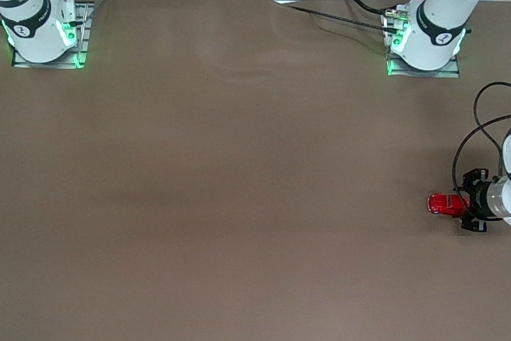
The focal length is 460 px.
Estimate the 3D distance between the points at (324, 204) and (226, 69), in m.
0.449
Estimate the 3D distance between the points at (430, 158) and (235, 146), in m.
0.489
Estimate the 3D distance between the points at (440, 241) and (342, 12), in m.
0.695
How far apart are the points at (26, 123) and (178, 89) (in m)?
0.403
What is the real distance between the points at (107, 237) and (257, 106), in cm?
50.9
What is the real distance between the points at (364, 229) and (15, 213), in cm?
84.1
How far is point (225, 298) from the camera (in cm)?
105.5
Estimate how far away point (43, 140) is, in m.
1.184
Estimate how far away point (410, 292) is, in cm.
105.1
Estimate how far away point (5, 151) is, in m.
1.168
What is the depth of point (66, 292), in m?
1.055
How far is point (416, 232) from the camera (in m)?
1.100
